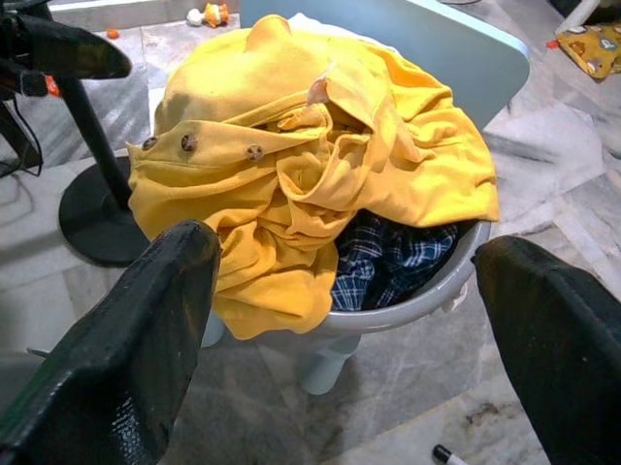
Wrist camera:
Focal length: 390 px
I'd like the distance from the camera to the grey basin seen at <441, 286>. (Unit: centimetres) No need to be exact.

Around 36 cm

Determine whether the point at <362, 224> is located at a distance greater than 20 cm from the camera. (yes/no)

Yes

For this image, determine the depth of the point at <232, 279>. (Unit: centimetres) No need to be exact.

Around 27 cm

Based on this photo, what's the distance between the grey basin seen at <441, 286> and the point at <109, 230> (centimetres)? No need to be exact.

Around 81 cm

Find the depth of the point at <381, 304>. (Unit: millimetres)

Around 361 mm

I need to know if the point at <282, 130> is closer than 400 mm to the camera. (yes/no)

Yes

